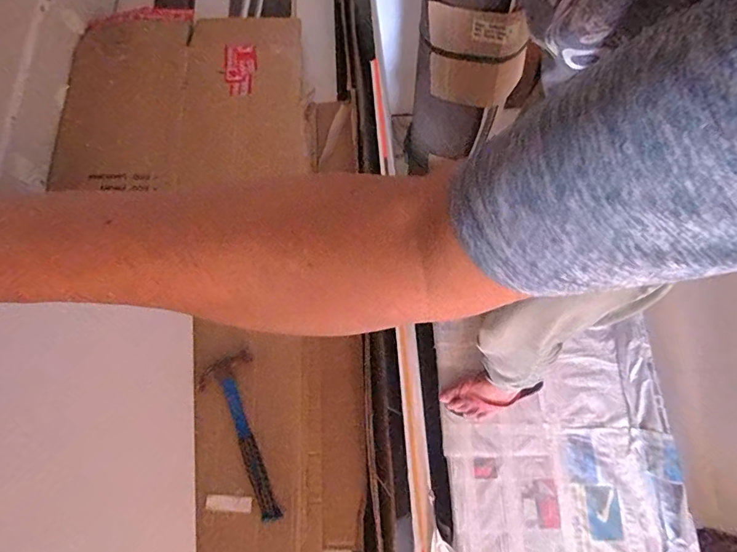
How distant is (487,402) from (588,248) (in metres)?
1.093

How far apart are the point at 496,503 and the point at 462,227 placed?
111.2 centimetres

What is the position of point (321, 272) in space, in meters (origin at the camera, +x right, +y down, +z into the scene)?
(-0.021, -0.002, 0.206)

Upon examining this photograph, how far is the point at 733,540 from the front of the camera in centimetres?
107.6

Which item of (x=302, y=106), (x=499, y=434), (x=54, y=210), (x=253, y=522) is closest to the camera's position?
(x=54, y=210)

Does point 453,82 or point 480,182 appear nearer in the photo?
point 480,182

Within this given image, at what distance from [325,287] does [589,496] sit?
1.175 m

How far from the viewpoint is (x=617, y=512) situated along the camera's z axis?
1.078m

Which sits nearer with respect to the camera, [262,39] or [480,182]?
[480,182]

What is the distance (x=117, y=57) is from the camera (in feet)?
3.339

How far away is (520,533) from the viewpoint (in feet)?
3.535

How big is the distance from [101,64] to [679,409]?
216.8cm

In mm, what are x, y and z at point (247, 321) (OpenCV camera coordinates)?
(-59, 22, 219)

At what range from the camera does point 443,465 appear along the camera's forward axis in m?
1.133

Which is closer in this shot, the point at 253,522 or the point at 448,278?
the point at 448,278

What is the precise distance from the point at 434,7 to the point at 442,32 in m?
0.054

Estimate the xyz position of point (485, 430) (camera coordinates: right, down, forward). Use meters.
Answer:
(0.301, 0.397, 1.157)

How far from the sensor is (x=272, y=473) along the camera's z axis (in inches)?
30.05

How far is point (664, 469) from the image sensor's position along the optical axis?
1041 millimetres

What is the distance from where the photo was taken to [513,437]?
3.777 ft

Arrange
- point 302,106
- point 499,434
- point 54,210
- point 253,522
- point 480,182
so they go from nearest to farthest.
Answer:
point 480,182 → point 54,210 → point 253,522 → point 302,106 → point 499,434

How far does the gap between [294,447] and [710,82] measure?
2.558 feet

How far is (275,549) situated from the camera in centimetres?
71.3
